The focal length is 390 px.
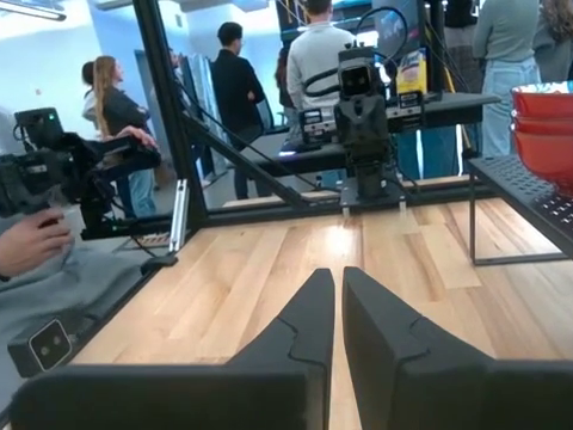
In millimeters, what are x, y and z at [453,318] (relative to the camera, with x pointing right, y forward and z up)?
(173, 396, -107)

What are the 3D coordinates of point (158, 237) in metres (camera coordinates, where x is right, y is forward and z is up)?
(-0.269, 0.828, -0.047)

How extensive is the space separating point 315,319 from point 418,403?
0.079 feet

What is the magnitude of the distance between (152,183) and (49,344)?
9.722 feet

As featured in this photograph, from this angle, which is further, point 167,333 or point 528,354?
point 167,333

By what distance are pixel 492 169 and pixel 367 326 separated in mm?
392

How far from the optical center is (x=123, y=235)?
873mm

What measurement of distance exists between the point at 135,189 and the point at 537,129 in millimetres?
3207

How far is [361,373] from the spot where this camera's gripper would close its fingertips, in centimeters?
3.1

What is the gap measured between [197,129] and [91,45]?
14.186 ft

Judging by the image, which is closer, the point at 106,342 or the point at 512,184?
the point at 512,184

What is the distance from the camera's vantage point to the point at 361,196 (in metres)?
0.757

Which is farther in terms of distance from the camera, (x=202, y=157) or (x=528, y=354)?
(x=202, y=157)

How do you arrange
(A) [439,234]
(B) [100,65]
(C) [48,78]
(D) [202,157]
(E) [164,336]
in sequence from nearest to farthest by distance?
(E) [164,336] < (A) [439,234] < (D) [202,157] < (B) [100,65] < (C) [48,78]

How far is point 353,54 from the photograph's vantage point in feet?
1.999

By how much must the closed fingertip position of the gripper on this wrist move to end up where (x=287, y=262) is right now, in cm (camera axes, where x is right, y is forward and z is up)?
(-1.4, 48.3, -5.3)

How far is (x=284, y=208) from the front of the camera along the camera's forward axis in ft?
2.622

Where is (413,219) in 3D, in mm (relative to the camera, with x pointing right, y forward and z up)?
(222, 668, -7)

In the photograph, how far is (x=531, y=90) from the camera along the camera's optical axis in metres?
0.314

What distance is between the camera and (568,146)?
25.9 cm

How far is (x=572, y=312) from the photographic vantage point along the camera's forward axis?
37.1 centimetres

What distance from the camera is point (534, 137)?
0.920ft

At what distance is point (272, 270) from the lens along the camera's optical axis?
573mm

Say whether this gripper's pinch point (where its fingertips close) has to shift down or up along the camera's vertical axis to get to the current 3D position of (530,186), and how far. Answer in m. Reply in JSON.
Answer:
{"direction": "up", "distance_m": 0.044}

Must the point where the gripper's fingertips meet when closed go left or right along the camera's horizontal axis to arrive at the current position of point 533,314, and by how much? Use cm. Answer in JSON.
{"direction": "right", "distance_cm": 23.3}

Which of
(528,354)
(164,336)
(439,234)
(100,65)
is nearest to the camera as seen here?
(528,354)

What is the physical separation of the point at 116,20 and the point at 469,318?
5.050m
